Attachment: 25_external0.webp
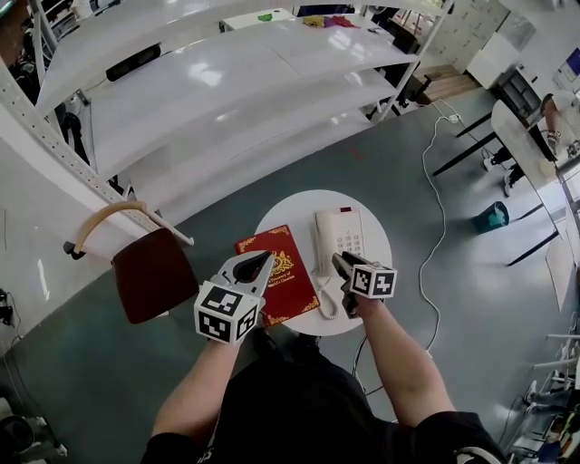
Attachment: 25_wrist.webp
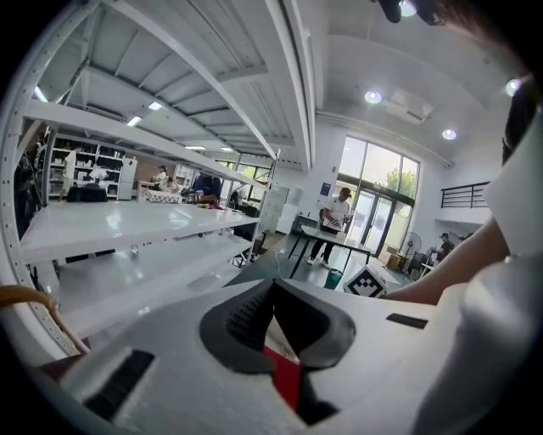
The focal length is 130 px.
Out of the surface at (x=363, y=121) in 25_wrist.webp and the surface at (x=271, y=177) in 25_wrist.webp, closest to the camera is the surface at (x=271, y=177) in 25_wrist.webp.
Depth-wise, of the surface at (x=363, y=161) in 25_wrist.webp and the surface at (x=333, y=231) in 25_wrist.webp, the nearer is the surface at (x=333, y=231) in 25_wrist.webp.
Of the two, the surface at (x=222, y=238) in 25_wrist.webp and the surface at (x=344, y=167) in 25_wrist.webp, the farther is the surface at (x=344, y=167) in 25_wrist.webp.
